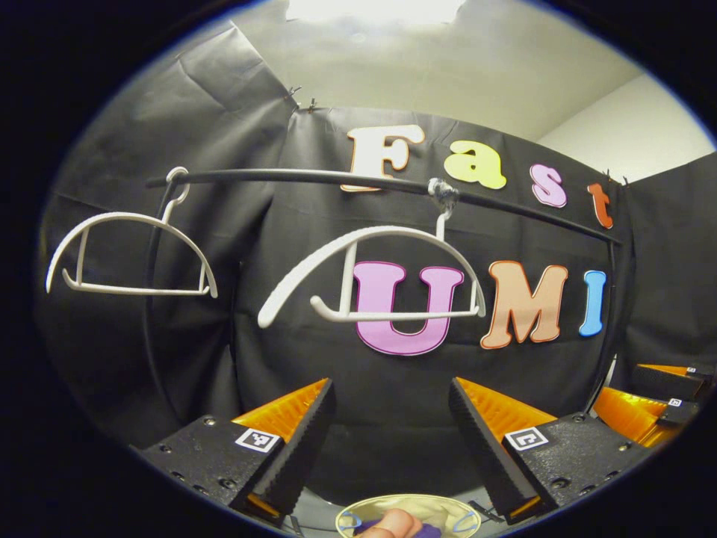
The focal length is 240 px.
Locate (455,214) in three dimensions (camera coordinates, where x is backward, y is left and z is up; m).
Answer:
(-0.642, -0.282, 0.184)

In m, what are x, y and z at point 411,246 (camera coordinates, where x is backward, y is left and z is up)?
(-0.650, -0.146, 0.070)

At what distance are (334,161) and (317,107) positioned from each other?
0.507 meters

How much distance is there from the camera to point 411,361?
0.592 meters

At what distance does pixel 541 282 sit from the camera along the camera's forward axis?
22.38 inches

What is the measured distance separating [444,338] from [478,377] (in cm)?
18.2

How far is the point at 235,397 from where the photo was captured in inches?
21.22

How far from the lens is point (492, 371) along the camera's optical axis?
0.562m

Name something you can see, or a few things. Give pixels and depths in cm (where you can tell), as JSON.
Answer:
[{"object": "black rail", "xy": [303, 175], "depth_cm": 25.2}, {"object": "cream hamper", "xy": [408, 501]}]

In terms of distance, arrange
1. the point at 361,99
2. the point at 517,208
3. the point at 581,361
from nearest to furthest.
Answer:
the point at 517,208 → the point at 581,361 → the point at 361,99

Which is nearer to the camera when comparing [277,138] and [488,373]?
[488,373]

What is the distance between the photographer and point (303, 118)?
0.786 meters

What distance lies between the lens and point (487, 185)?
65.4 centimetres

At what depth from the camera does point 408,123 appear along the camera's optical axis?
0.746 m

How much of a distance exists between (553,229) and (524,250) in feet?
0.605

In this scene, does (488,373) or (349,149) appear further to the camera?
(349,149)

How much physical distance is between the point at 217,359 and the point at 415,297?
597 millimetres

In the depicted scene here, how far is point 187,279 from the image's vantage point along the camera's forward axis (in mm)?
428
